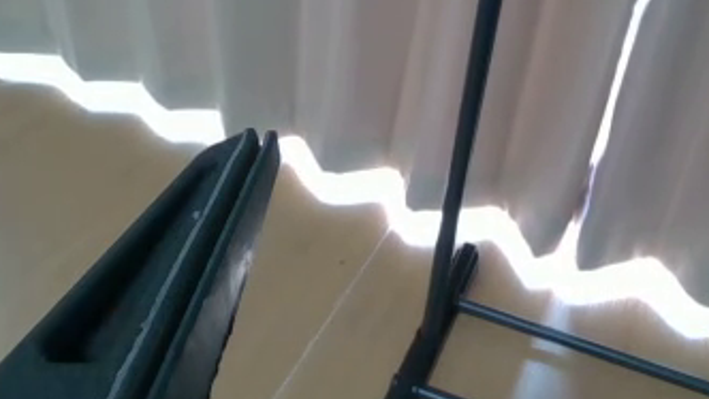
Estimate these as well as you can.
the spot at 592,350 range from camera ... 92 centimeters
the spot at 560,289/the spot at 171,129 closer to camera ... The spot at 560,289
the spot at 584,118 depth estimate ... 89 centimeters
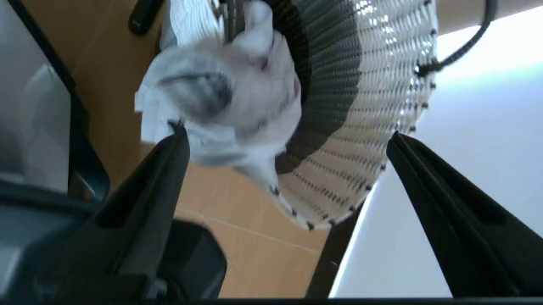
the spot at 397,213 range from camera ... 77 centimeters
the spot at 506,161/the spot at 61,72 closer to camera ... The spot at 61,72
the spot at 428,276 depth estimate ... 65 centimeters
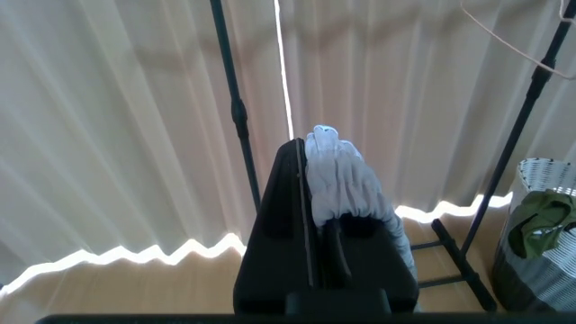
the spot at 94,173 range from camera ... 99 centimeters
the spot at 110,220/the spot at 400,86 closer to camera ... The spot at 400,86
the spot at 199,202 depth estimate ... 112 centimeters
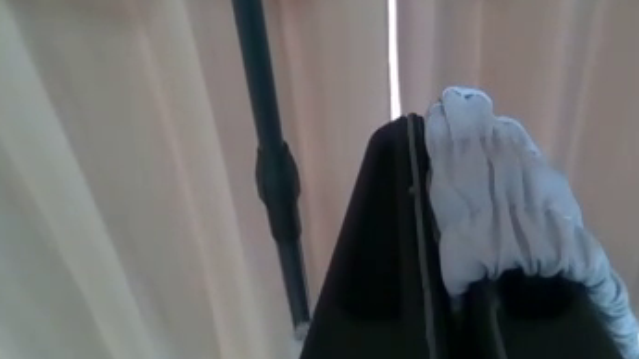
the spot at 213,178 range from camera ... 76 centimeters
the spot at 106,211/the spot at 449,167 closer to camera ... The spot at 449,167
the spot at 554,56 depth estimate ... 67 centimeters
